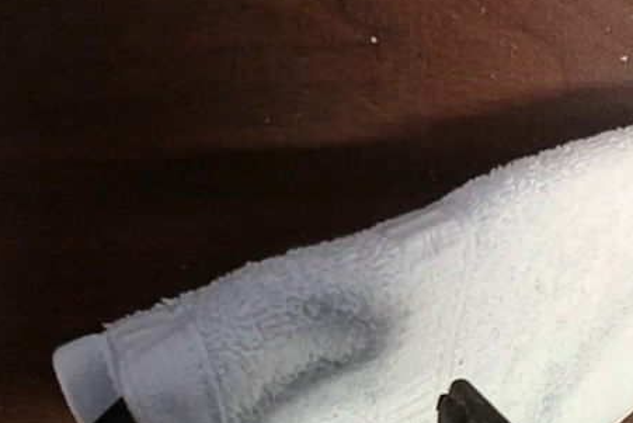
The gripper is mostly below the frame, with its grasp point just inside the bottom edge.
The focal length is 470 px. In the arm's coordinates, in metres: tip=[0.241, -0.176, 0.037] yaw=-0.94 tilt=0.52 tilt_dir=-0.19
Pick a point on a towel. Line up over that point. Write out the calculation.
Towel: pixel (556, 284)
Going straight down, the gripper lands at: (296, 398)
Offset right in the picture ≈ 0.101 m
Offset up in the picture ≈ 0.007 m
Picture right, in the arm's axes = (cos(yaw), sin(yaw)) = (cos(-0.94), sin(-0.94)) = (0.590, -0.808)
Picture up, in the arm's axes = (-sin(yaw), cos(yaw)) = (0.808, 0.590)
Move = offset right × picture right + offset up × picture up = 0.101 × (0.590, -0.808) + 0.007 × (0.808, 0.590) = (0.065, -0.077) m
New position = tip + move = (0.241, -0.176) + (0.065, -0.077) = (0.306, -0.253) m
Distance to move = √(0.065² + (-0.077)²) = 0.101 m
Already lined up (within 0.02 m)? 0.101 ≥ 0.02, so no
